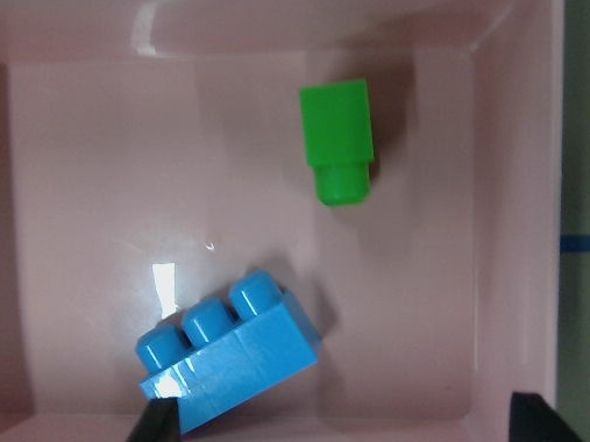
**how far between the surface at column 99, row 439 and the surface at column 400, row 382
1: 388 mm 2: 180 mm**
2

**Depth of the surface at column 23, row 321 from the viewer?
1: 171 mm 2: 86 mm 3: 341 mm**
3

**What distance is the surface at column 400, row 382 from the camera at?
1: 123 mm 2: 323 mm 3: 199 mm**
2

**Find the real distance, not the image one, between the surface at column 23, row 321 and the surface at column 483, row 35.
1: 510 mm 2: 199 mm 3: 318 mm**
3

**Depth to the surface at column 520, row 377, please.
1: 244 mm 2: 173 mm 3: 123 mm 4: 87 mm**
1

**hey which is further back, the surface at column 483, row 35 or the surface at column 367, row 403
1: the surface at column 483, row 35 2: the surface at column 367, row 403**
2

**From this vantage point, how far off is the surface at column 99, row 439?
1: 1025 mm 2: 1837 mm 3: 319 mm 4: 571 mm**
3

**what depth is the surface at column 99, row 189 at
1: 97 mm 2: 606 mm 3: 178 mm 4: 329 mm**
4

